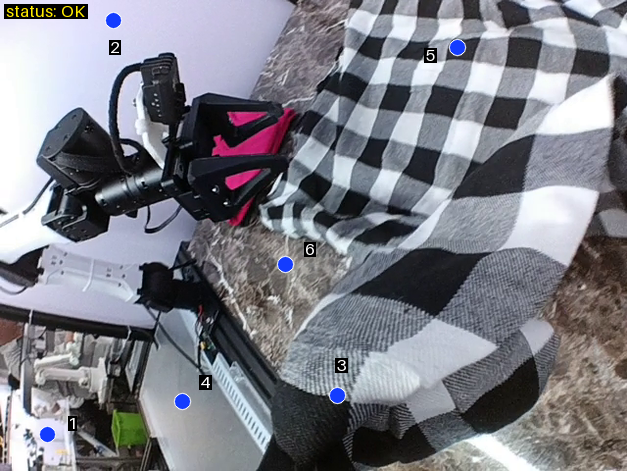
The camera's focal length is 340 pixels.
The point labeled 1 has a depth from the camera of 242.2 centimetres.
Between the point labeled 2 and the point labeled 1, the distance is 396.3 centimetres.
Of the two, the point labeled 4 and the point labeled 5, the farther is the point labeled 4.
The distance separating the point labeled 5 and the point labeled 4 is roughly 82.9 centimetres.
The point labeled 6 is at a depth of 50.5 centimetres.
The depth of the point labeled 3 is 8.0 centimetres.
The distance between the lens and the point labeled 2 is 54.8 centimetres.
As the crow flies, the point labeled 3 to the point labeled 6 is 42.6 centimetres.
